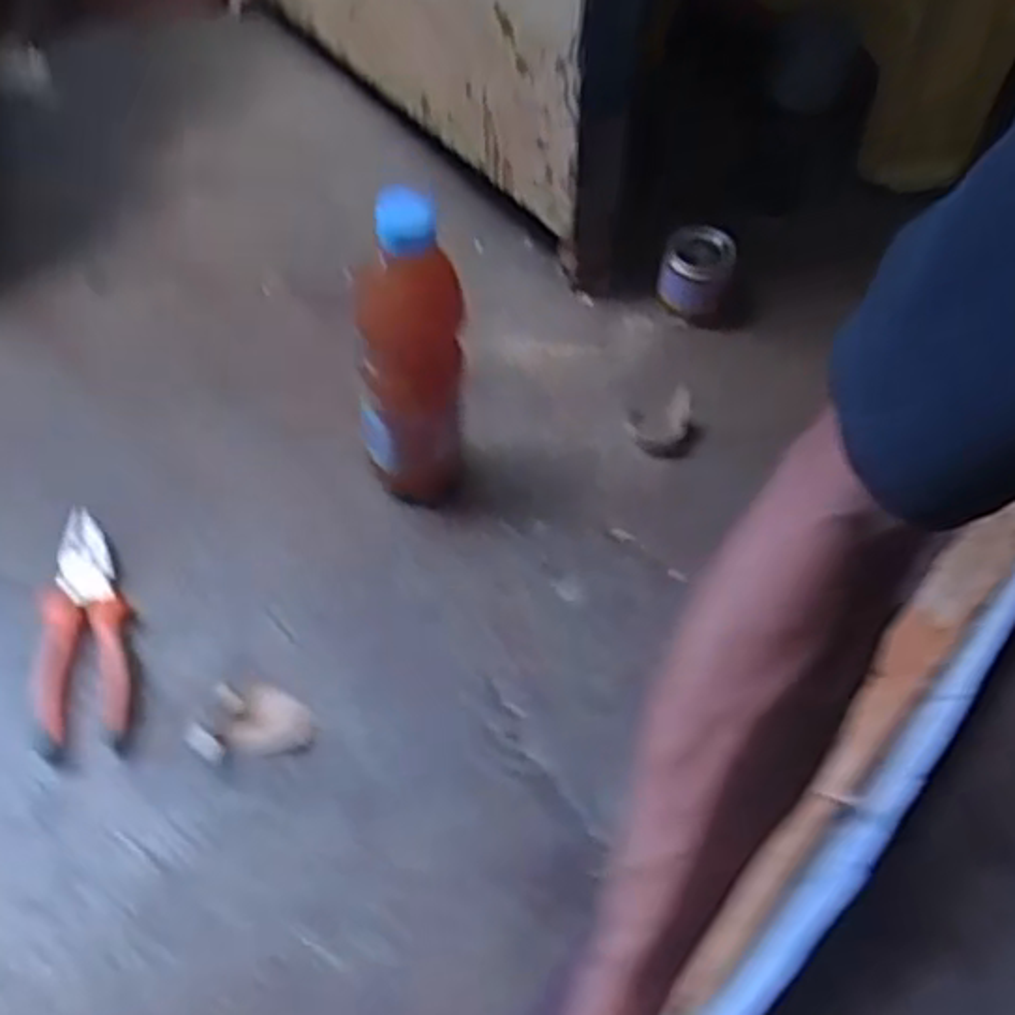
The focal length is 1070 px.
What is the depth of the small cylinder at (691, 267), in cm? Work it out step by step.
Edge pixels: (697, 225), (697, 322)
Physical size across the line of sight ~ 7.9 cm
Size in the image = 322 - 225 = 97 px
Distance = focal length * physical size / size in the image = 1070 * 7.9 / 97 = 87.1 cm
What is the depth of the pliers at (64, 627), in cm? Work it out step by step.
Edge pixels: (64, 524), (64, 756)
Physical size across the line of sight ~ 14.9 cm
Size in the image = 756 - 524 = 232 px
Distance = focal length * physical size / size in the image = 1070 * 14.9 / 232 = 68.7 cm
